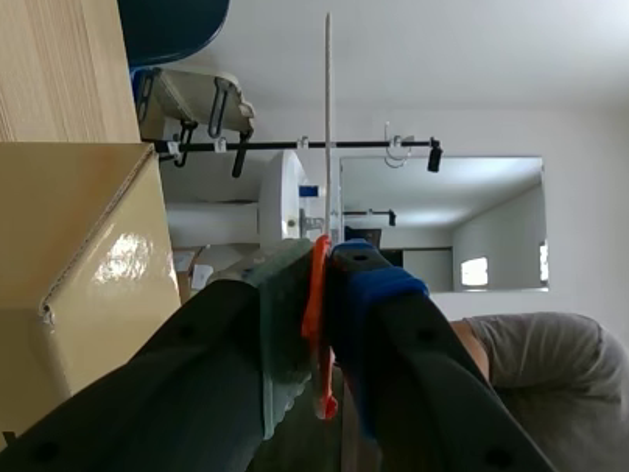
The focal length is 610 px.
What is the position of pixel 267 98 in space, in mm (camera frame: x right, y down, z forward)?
(-188, -556, 2518)

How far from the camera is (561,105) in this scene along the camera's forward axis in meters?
2.487

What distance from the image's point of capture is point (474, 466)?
63 millimetres

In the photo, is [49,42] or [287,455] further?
[287,455]

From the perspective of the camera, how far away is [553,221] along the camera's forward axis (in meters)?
2.513

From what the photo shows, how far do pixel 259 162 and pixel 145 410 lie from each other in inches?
97.26

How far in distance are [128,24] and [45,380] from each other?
437mm

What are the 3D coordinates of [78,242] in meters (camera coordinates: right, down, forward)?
(-0.064, 0.002, 0.173)

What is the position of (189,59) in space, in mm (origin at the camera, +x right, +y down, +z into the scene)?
(-430, -612, 2178)

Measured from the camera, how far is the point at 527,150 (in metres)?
2.551

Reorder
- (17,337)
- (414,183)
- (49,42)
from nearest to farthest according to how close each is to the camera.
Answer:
(17,337), (49,42), (414,183)

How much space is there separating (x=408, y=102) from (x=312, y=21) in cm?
75.3

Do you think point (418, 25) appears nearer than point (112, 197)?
No

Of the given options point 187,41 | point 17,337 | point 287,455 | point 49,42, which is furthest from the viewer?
point 287,455

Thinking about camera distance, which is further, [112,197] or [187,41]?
[187,41]

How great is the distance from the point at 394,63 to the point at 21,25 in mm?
1923

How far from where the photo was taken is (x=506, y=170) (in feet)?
8.646

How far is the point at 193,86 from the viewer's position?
7.196 ft

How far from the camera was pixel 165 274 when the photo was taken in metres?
0.241

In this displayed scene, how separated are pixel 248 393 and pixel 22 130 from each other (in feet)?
1.003

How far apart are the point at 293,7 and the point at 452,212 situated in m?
1.799

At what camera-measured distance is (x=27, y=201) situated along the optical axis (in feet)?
0.629

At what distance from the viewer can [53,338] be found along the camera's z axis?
0.153 metres
